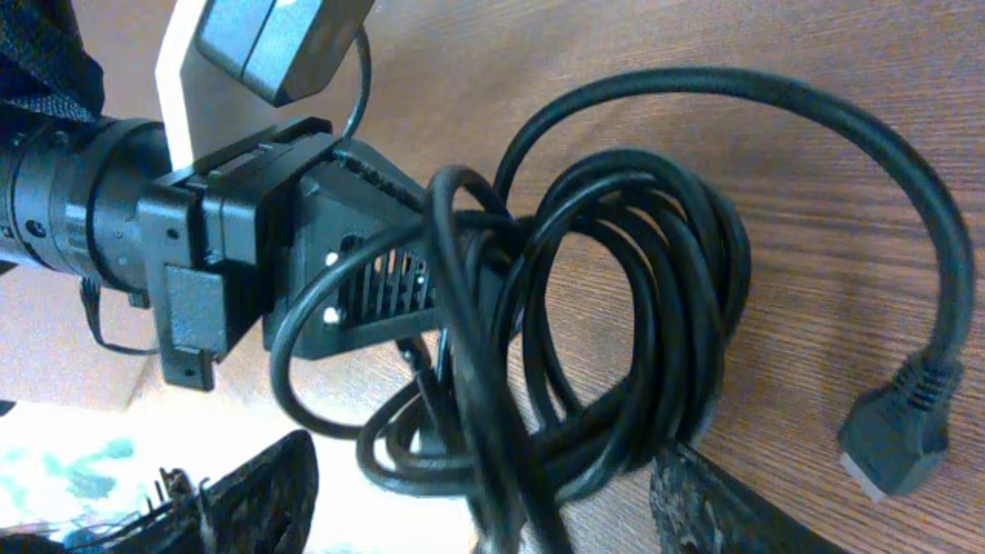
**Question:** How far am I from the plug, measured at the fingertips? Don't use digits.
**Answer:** Thirteen centimetres.

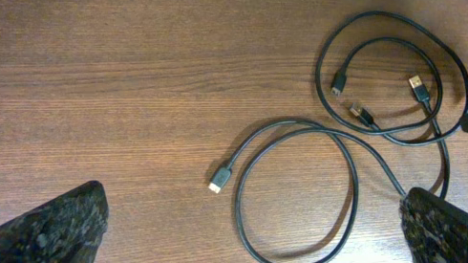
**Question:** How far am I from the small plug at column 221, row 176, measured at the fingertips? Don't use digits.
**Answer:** Twenty-three centimetres.

